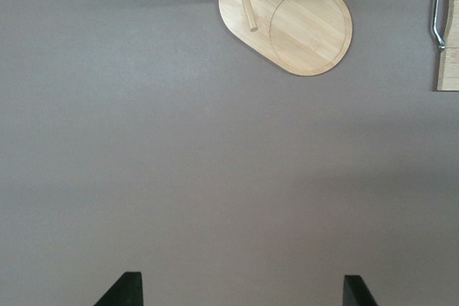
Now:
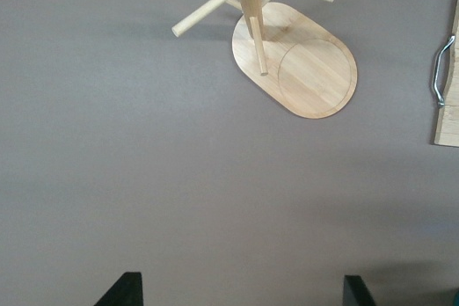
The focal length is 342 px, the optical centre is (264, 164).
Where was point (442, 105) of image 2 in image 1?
[443, 49]
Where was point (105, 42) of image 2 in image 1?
[88, 17]
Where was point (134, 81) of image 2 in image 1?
[123, 55]
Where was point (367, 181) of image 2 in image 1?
[371, 135]
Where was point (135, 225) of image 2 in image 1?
[142, 202]
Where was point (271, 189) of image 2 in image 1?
[273, 153]
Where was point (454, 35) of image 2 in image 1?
out of view
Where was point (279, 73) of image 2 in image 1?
[270, 31]
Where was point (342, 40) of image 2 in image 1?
out of view
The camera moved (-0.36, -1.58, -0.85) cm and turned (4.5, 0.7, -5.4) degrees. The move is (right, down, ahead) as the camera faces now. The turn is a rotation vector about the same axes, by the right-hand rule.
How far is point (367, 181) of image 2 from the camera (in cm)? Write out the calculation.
In image 1: (371, 135)
Lens distortion: small
Corrected for the turn = (371, 135) rotated by (-4.5, -0.7, 5.4) degrees = (367, 172)
Disparity in y = 172 - 181 = -9 px, too small to triangulate
Depth ≈ 58.7 cm
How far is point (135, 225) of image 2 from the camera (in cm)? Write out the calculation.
In image 1: (142, 202)
Lens distortion: small
Corrected for the turn = (142, 202) rotated by (-4.5, -0.7, 5.4) degrees = (132, 218)
Disparity in y = 218 - 225 = -7 px, too small to triangulate
Depth ≈ 60.5 cm
